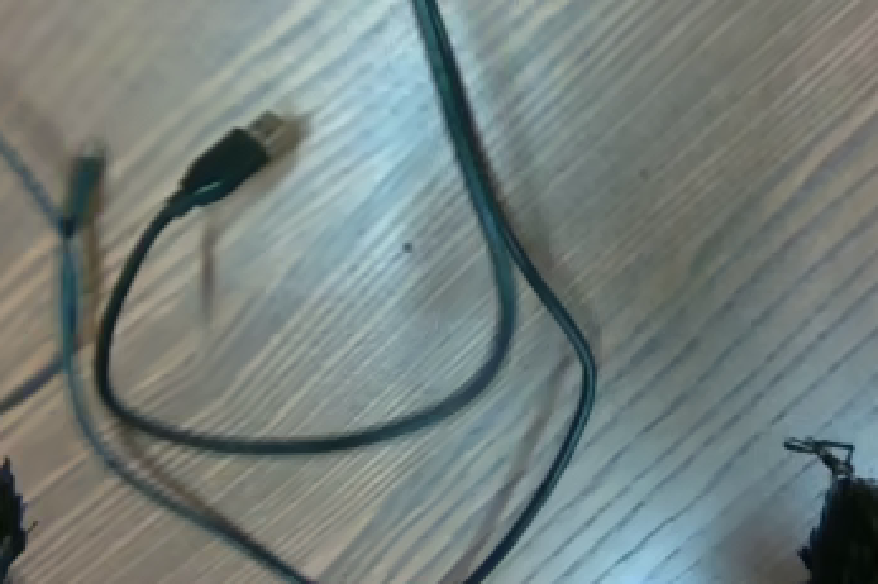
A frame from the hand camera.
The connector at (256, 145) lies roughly 22.6 centimeters from the fingertips.
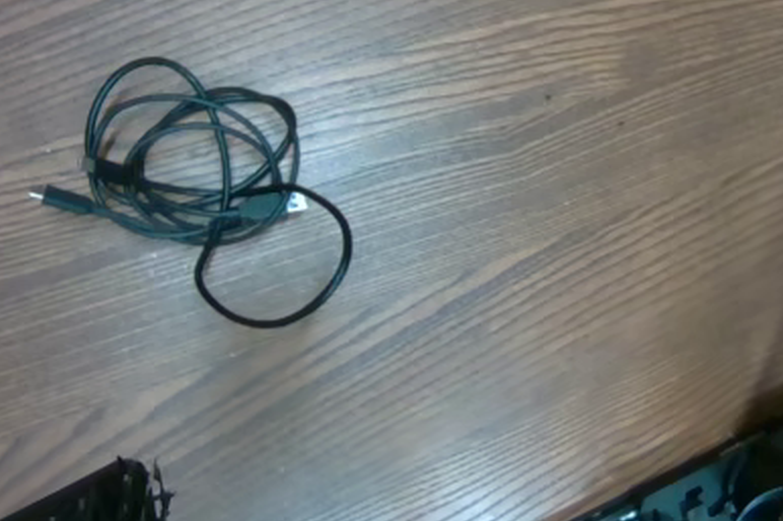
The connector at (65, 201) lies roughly 40.1 centimeters from the fingertips.
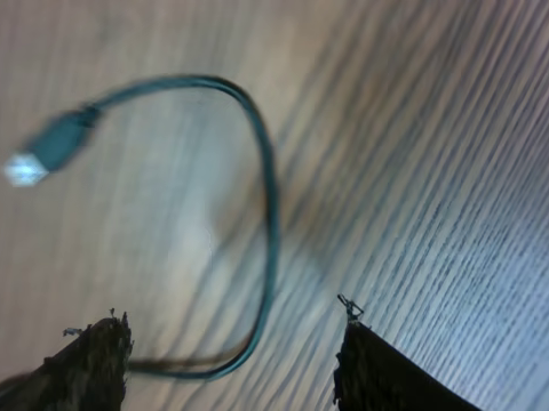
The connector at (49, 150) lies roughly 12.6 centimeters from the fingertips.
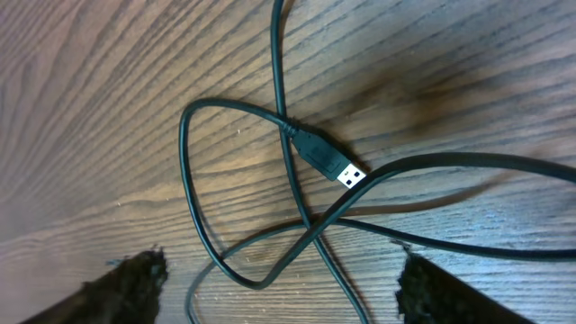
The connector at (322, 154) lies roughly 6.2 centimeters from the fingertips.
